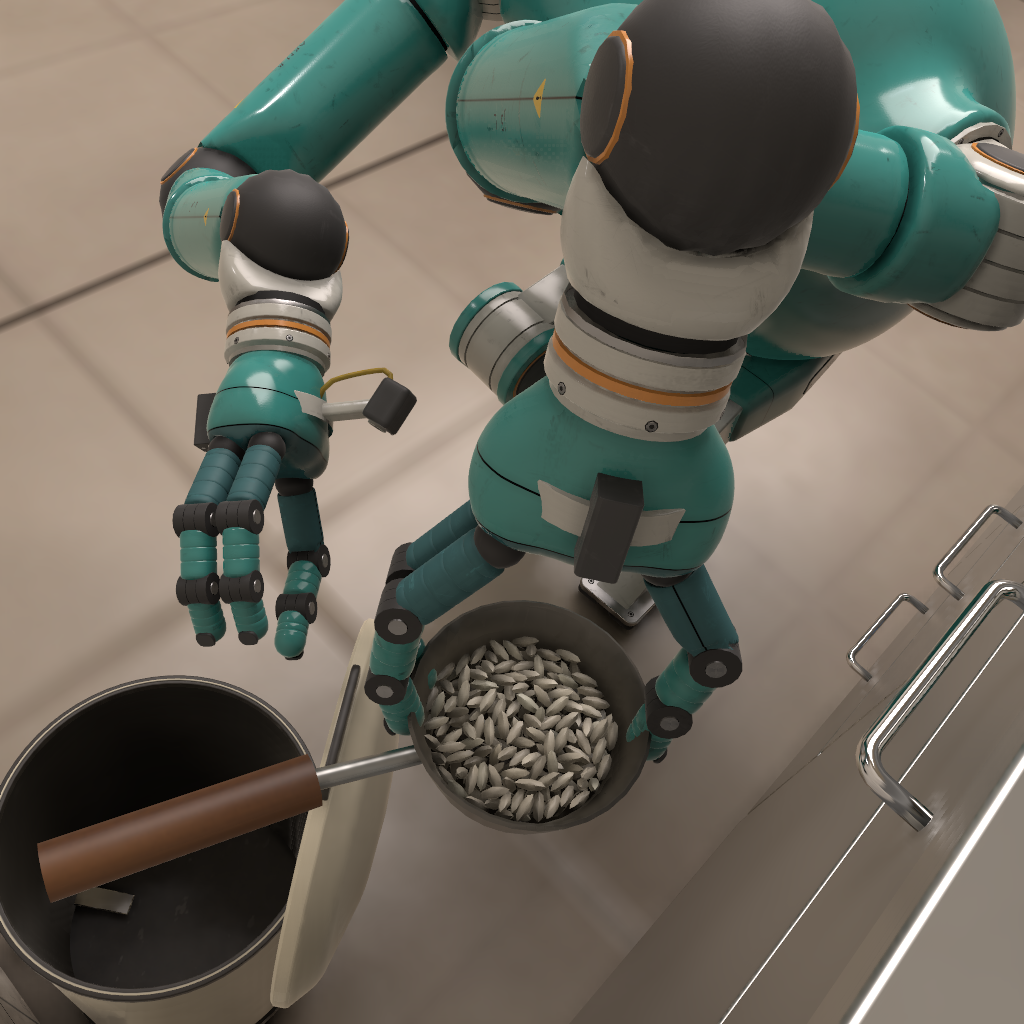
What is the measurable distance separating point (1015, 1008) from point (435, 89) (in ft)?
6.597

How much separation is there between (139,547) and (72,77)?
1043 millimetres

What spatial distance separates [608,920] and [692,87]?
104.3cm

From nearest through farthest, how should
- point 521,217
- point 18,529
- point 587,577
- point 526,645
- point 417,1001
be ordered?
point 587,577 → point 526,645 → point 417,1001 → point 18,529 → point 521,217

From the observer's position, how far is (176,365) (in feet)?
4.761

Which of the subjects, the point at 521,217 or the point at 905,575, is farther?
the point at 521,217

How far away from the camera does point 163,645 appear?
1.198 m

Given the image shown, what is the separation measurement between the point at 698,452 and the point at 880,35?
1.652 ft

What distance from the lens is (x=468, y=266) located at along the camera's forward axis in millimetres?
1696

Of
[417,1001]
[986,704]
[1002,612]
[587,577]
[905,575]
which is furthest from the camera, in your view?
[905,575]

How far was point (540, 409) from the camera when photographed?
31.0cm

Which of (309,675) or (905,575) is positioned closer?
(309,675)

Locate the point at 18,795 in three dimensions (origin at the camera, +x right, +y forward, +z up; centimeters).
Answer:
(-38.8, 76.7, -22.3)

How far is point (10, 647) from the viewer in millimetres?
1161

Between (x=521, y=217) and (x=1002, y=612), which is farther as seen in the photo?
(x=521, y=217)

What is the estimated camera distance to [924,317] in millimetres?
1852

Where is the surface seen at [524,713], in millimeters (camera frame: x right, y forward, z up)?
(5, 412, -85)

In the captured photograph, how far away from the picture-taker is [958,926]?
0.264 metres

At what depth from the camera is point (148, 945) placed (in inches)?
38.78

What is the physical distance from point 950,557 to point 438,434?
0.747 meters

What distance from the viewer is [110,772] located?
90.8 cm

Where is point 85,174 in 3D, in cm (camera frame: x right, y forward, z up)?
(-72.1, 164.9, 57.1)

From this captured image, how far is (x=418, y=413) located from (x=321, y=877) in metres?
1.011
